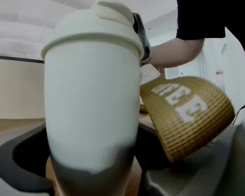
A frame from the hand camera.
Between the point at 36,103 and the point at 10,43, which is at greater depth?
A. the point at 36,103
B. the point at 10,43
Answer:
B
How far from the point at 9,47 is the point at 42,37?
A. 0.61 m
B. 3.76 m
C. 2.05 m
D. 1.11 m
Answer:
C
Please estimate how far the point at 55,11 lies from the point at 28,2.
A. 0.99 m
B. 2.15 m
C. 1.46 m
D. 3.17 m
Answer:
A
